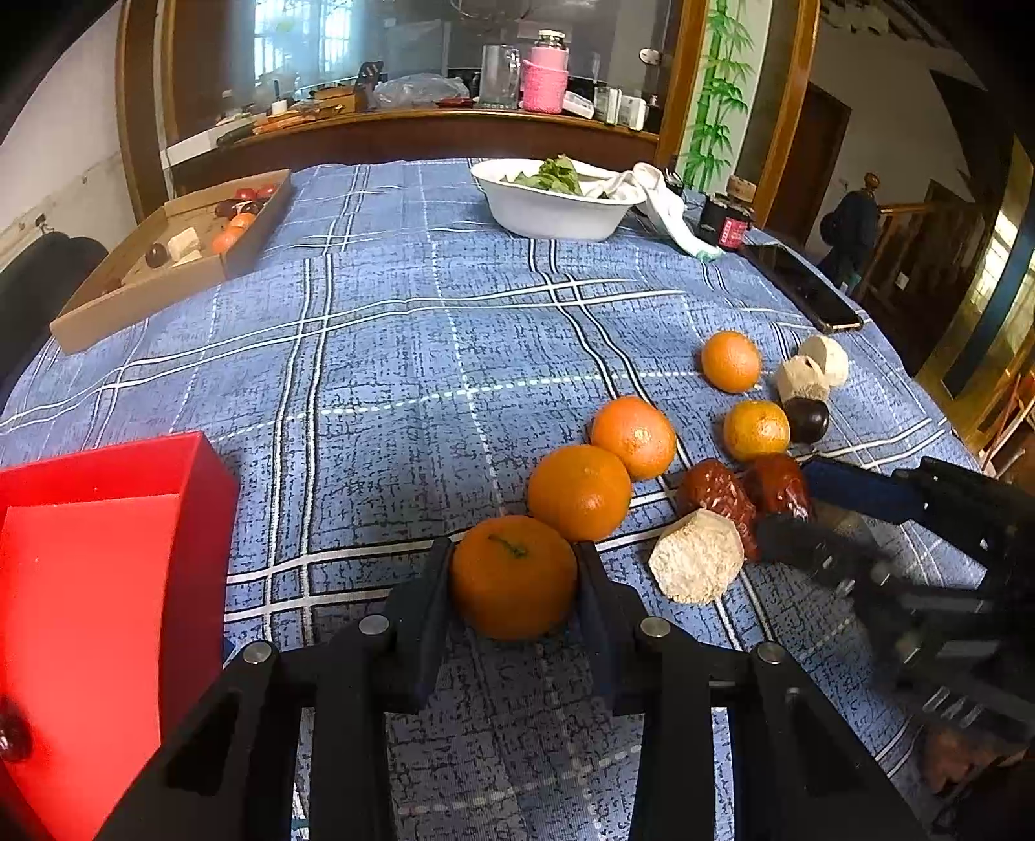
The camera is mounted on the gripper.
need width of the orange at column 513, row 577 about 3.3 cm
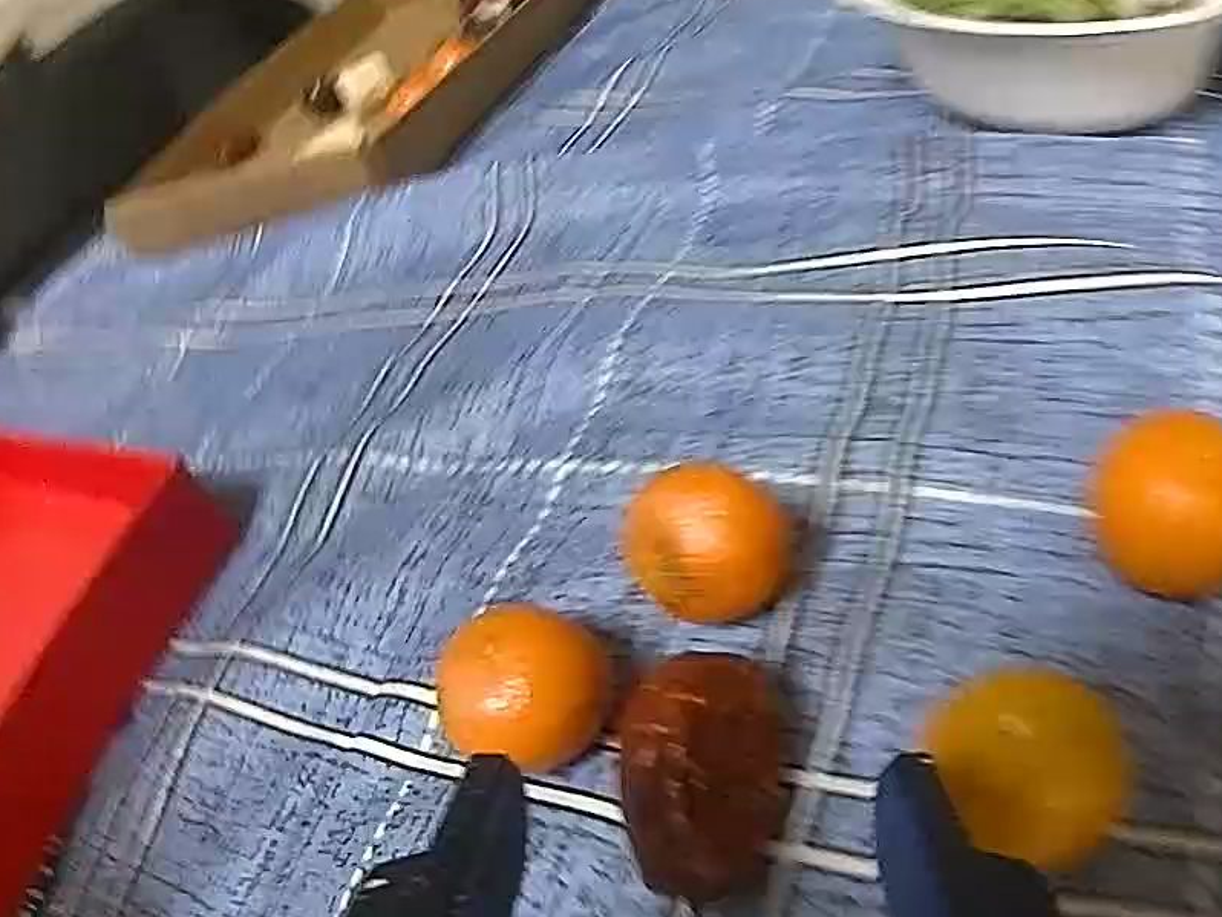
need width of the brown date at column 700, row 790 about 2.9 cm
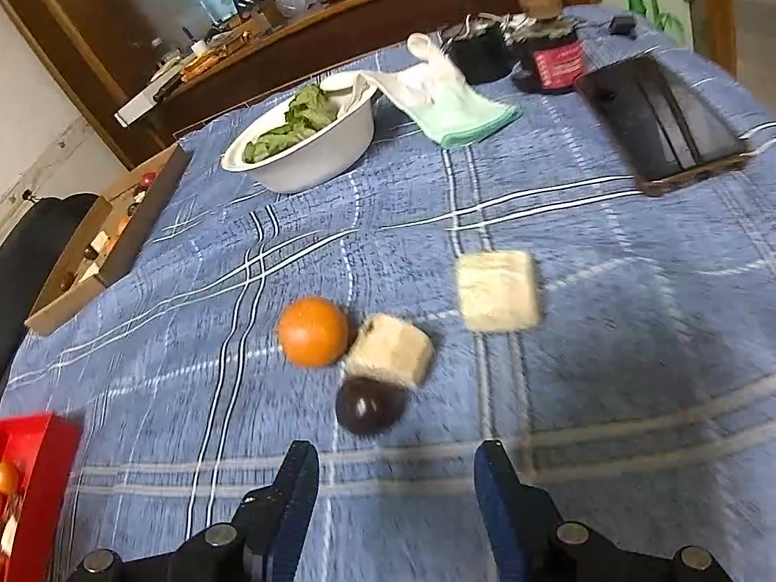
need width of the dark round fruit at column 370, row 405 about 2.8 cm
